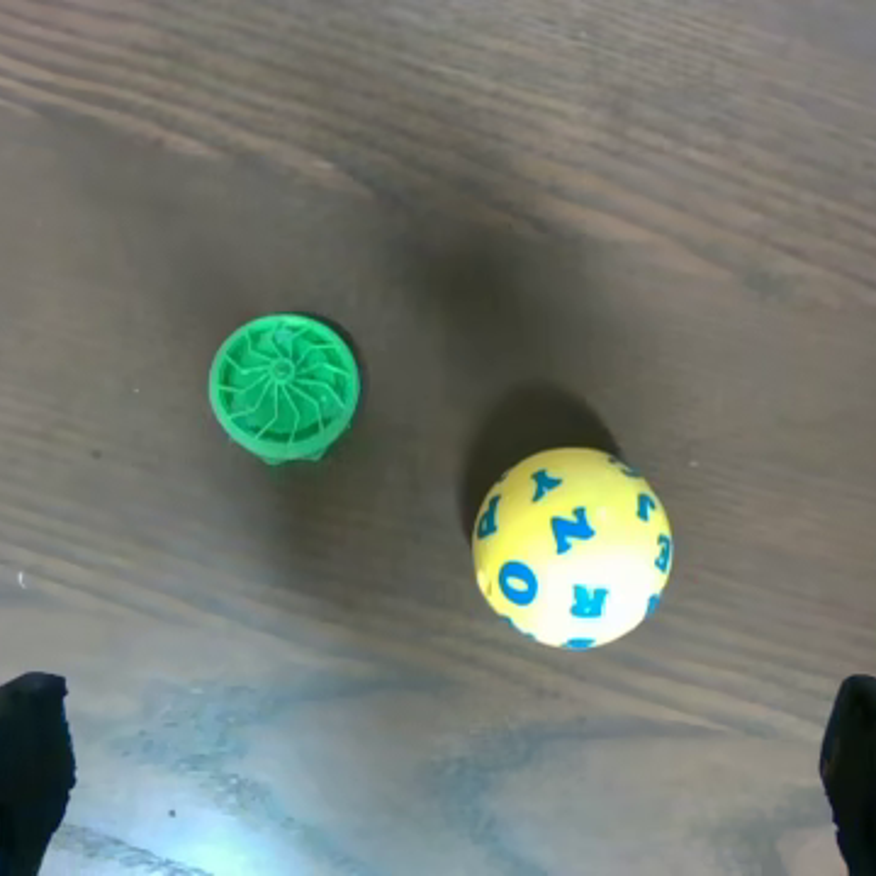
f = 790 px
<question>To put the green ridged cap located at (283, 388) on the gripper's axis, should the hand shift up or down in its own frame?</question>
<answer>To aim directly at the green ridged cap located at (283, 388), the end effector must shift, in its own frame, down.</answer>
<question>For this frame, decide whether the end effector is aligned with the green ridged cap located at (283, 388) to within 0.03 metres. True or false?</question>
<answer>False.</answer>
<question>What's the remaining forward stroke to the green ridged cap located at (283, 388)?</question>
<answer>The green ridged cap located at (283, 388) is 18.3 centimetres ahead.</answer>
